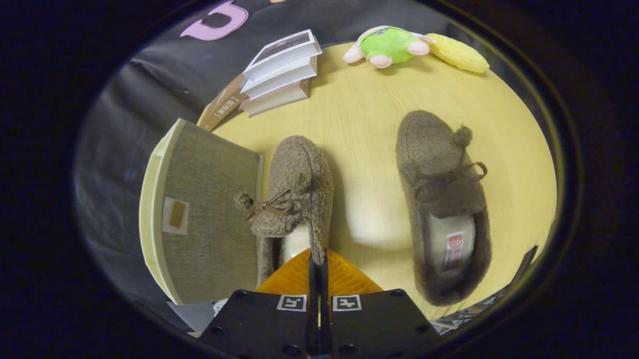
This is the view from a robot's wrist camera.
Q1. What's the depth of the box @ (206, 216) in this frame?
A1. 6.7 inches

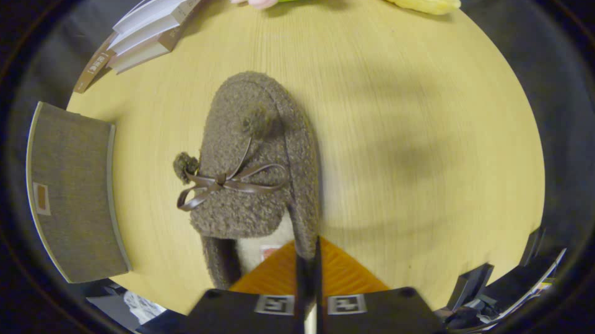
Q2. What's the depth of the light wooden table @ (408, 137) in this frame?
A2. 7.2 inches

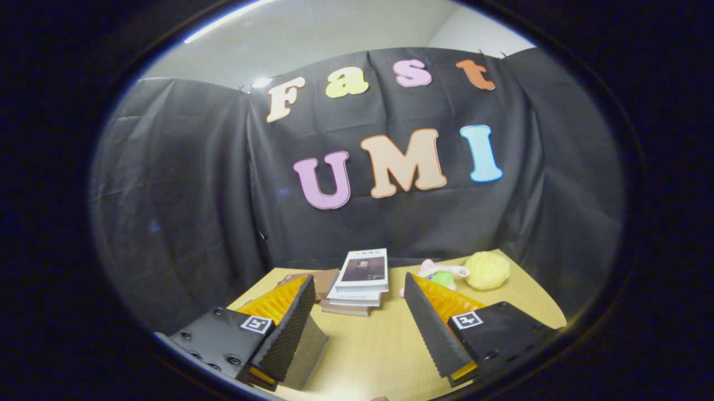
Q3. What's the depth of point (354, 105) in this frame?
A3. 31.6 inches

